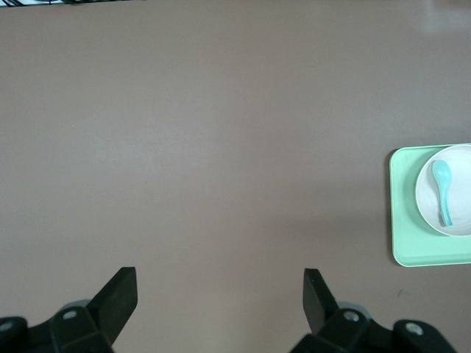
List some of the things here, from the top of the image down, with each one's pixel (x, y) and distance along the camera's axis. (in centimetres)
white plate: [458, 157], 61.3 cm
light blue spoon: [441, 172], 61.1 cm
green tray: [415, 243], 63.2 cm

